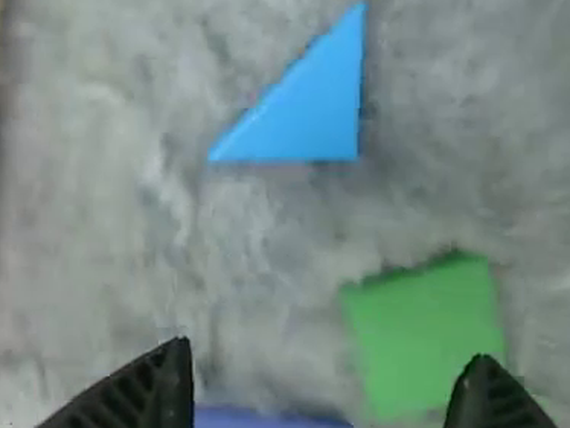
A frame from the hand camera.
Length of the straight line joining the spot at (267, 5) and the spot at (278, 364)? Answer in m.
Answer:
0.088 m
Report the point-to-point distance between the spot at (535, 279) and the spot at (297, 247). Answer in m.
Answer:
0.061 m
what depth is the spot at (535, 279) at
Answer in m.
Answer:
0.177 m
